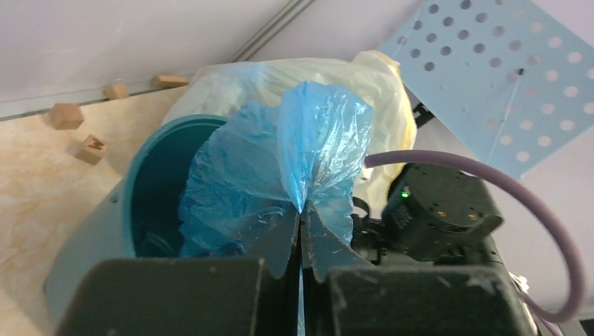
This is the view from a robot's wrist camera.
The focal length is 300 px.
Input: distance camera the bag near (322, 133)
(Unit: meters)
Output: That's 0.140m.
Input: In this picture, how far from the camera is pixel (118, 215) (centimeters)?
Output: I'd estimate 21.4cm.
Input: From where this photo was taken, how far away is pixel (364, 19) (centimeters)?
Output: 71.3cm.
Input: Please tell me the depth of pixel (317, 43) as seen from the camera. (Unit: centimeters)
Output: It's about 77.1cm away.
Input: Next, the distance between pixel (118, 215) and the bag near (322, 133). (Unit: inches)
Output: roughly 6.5in
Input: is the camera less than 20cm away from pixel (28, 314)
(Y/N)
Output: N
